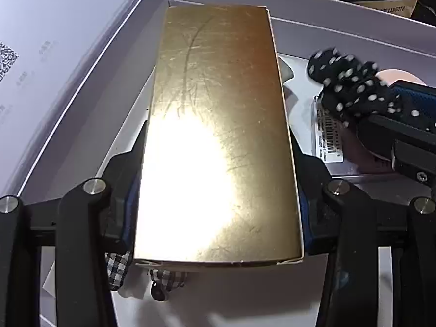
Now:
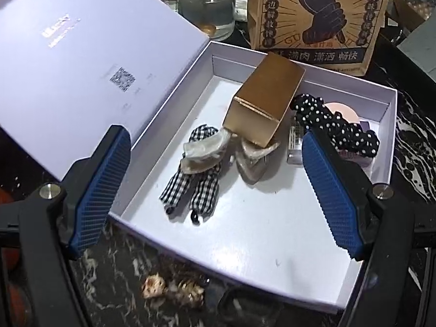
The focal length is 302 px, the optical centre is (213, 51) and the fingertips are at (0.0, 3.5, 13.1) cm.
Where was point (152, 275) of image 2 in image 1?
out of view
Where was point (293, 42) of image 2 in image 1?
out of view
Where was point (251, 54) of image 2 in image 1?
out of view
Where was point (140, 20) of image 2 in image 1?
out of view
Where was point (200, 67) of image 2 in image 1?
[146, 19]
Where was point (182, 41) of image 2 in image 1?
out of view
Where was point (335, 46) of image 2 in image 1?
out of view
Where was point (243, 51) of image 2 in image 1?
out of view
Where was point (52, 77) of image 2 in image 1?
out of view
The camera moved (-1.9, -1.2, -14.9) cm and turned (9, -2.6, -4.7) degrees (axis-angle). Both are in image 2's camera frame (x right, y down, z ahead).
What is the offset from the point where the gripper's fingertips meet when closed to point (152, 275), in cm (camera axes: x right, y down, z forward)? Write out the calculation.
Same point in image 1: out of view, so can't triangulate
Depth: about 21.0 cm
Right of the camera: about -5.5 cm
Down from the camera: about 19.9 cm
From the fingertips = (right, down, depth) - fingertips = (-5.5, 19.9, 21.0) - (0.0, 3.5, 13.1) = (-5.5, 16.4, 7.9) cm
Between the fingers? no
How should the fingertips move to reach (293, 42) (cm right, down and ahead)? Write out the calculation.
Same point in image 1: out of view, so can't triangulate
Depth: about 33.6 cm
Right of the camera = (x - centre x) * depth / focal length = (293 - 213) * 33.6 / 302 = 8.9 cm
Down from the camera = (y - centre y) * depth / focal length = (42 - 51) * 33.6 / 302 = -1.0 cm
From the fingertips = (right, down, depth) - fingertips = (8.9, -1.0, 33.6) - (0.0, 3.5, 13.1) = (8.9, -4.5, 20.5) cm
Between the fingers? no
